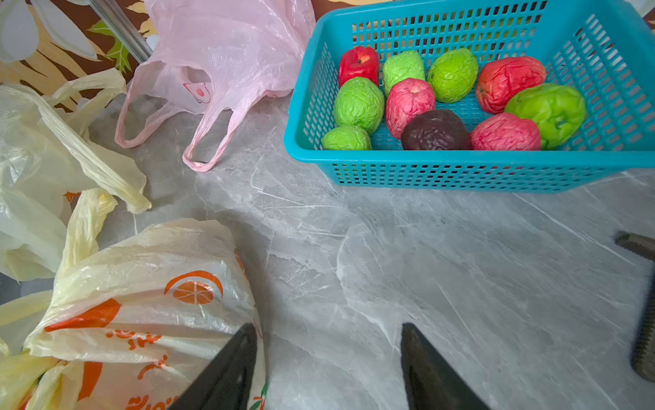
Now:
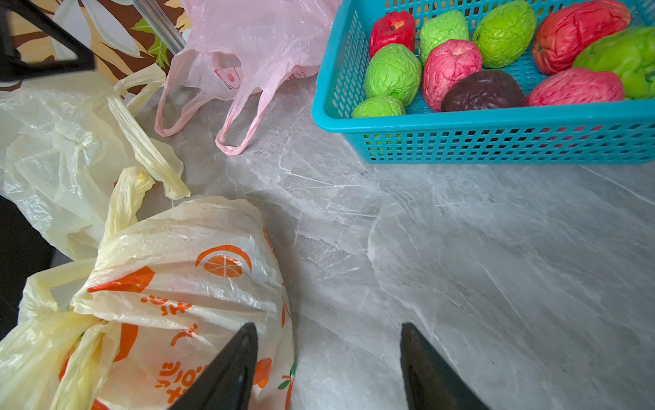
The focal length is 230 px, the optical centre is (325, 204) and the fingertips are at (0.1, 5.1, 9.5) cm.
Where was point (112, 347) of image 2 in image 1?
[73, 389]
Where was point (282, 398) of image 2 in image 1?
out of view
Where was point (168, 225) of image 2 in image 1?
[135, 253]
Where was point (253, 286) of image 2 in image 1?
[224, 311]
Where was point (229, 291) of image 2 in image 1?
[199, 318]
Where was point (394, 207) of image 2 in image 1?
[361, 227]
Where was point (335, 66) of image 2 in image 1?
[306, 96]
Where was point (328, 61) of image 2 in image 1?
[299, 91]
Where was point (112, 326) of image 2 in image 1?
[74, 366]
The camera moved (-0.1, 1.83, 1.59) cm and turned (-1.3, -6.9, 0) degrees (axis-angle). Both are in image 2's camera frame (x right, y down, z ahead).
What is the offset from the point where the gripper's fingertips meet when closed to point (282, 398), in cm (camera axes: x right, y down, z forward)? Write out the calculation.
In image 1: out of view, so can't triangulate
Estimated depth ≈ 21.9 cm
Right of the camera ≈ -4.1 cm
Down from the camera ≈ 17.2 cm
From the fingertips = (right, down, depth) - fingertips = (-4.1, 17.2, 21.9) - (0.1, 5.1, 9.5) = (-4.2, 12.1, 12.4) cm
Would the fingertips close on that exact spot? no
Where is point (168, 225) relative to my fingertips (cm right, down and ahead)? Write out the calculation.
In image 1: (135, 253)
Lens distortion: small, but non-square pixels can throw off triangulation
Estimated depth ≈ 21.3 cm
Right of the camera ≈ -14.6 cm
Down from the camera ≈ 1.8 cm
From the fingertips = (right, down, depth) - fingertips = (-14.6, 1.8, 21.3) - (0.1, 5.1, 9.5) = (-14.7, -3.3, 11.8) cm
Would the fingertips close on that exact spot? no
